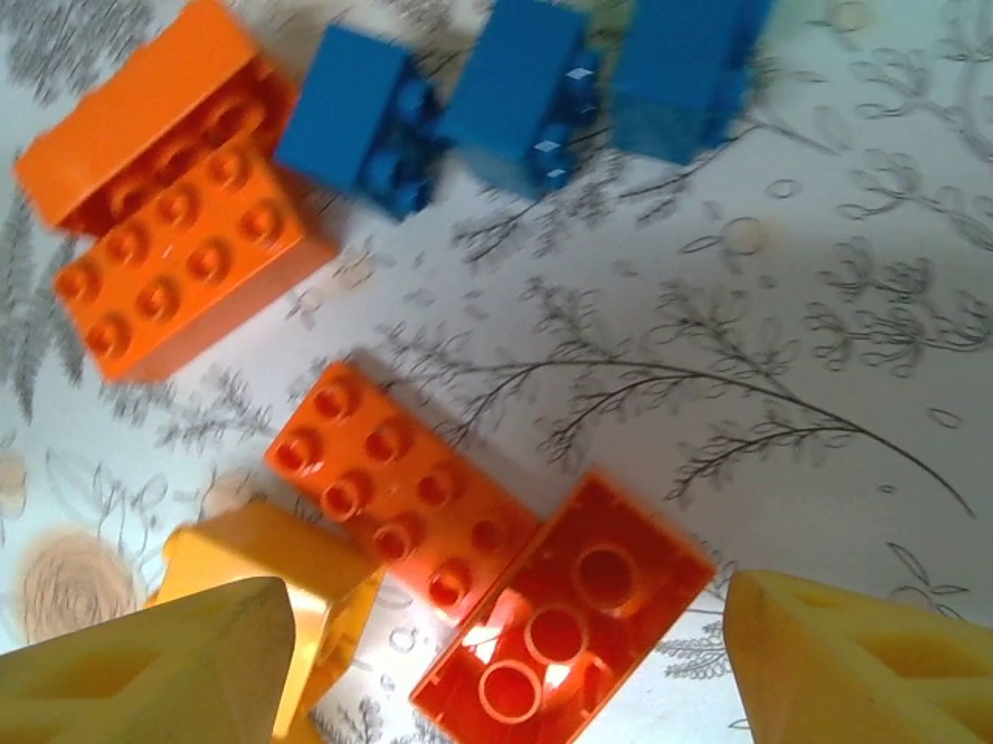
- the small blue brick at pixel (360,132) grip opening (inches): 1.4
